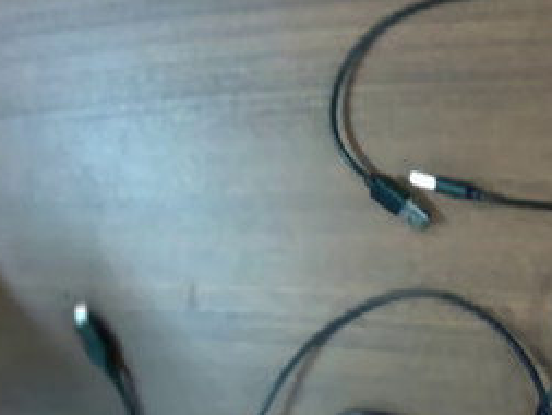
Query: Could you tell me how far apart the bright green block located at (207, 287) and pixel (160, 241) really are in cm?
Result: no bright green block in this image
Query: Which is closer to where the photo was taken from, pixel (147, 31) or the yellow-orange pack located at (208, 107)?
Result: not in this picture
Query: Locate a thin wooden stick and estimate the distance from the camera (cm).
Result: no thin wooden stick in this image
